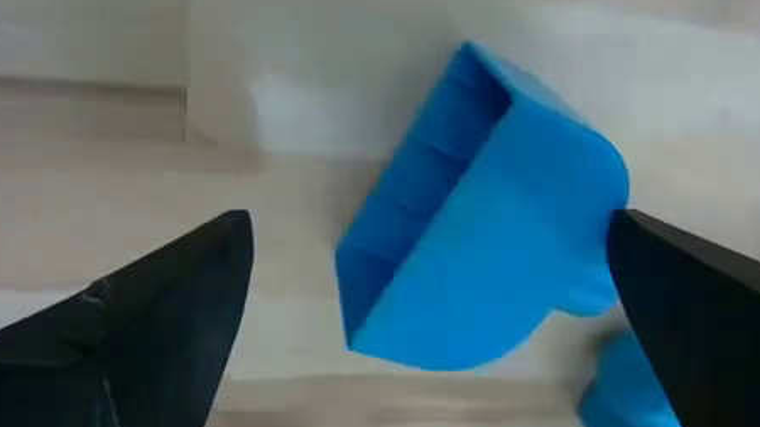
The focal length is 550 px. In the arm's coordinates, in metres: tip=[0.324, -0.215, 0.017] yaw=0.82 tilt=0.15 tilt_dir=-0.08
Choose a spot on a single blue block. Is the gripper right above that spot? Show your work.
Single blue block: at (487, 210)
Spot straight below the gripper: (444, 237)
Offset right in the image ≈ 0.007 m
Offset up in the image ≈ 0.008 m
Image right, in the arm's axes = (cos(yaw), sin(yaw)) = (cos(0.82), sin(0.82)) = (0.682, 0.731)
Image up, in the arm's axes = (-sin(yaw), cos(yaw)) = (-0.731, 0.682)
Move = offset right × image right + offset up × image up = 0.007 × (0.682, 0.731) + 0.008 × (-0.731, 0.682) = (-0.001, 0.011) m
Goal = tip + move = (0.324, -0.215) + (-0.001, 0.011) = (0.323, -0.204) m
Distance to move = √((-0.001)² + 0.011²) = 0.011 m
Lined up (within 0.02 m)? 0.011 < 0.02, so yes
